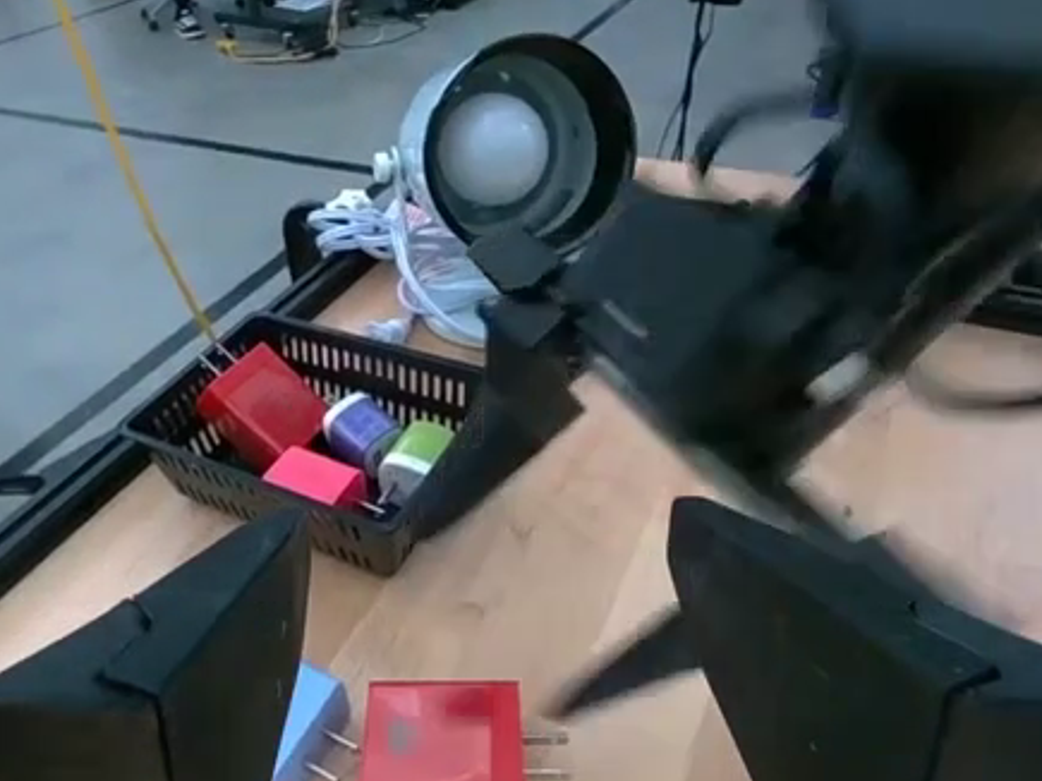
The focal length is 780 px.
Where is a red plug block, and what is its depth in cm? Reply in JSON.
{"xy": [441, 748], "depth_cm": 26.1}
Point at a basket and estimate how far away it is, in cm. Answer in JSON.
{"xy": [425, 389], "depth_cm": 40.2}
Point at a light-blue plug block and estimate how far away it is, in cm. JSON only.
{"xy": [319, 700], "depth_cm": 28.0}
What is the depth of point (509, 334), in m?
0.242
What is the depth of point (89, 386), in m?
1.973
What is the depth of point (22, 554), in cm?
36.8
